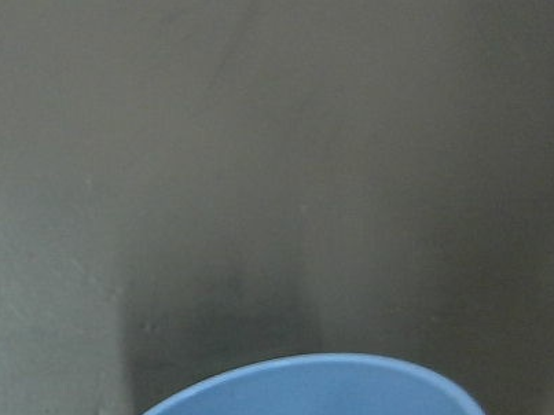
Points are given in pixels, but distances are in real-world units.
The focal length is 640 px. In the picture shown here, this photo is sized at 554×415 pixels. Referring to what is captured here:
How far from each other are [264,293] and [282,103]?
1.84 inches

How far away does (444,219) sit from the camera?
163 millimetres

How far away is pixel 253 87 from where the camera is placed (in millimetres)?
154

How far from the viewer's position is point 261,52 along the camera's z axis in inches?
6.06

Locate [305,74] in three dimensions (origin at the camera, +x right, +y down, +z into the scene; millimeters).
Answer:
(7, -32, 156)

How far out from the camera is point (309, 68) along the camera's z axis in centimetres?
15.6

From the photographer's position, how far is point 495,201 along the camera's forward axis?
0.540ft

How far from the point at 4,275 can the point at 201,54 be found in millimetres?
71

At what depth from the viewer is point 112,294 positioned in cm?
15.4

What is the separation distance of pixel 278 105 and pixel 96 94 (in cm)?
4.3

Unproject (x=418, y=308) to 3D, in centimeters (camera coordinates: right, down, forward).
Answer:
(3.6, 2.6, 16.5)

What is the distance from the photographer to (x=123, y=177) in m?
0.152

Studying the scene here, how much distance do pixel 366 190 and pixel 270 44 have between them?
4.2 cm

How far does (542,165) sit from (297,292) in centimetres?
6.9

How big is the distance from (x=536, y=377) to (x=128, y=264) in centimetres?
11.1

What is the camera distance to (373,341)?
164 mm

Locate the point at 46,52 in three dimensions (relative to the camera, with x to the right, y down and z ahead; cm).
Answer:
(-5.4, -3.6, 14.7)

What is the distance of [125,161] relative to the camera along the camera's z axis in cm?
15.2
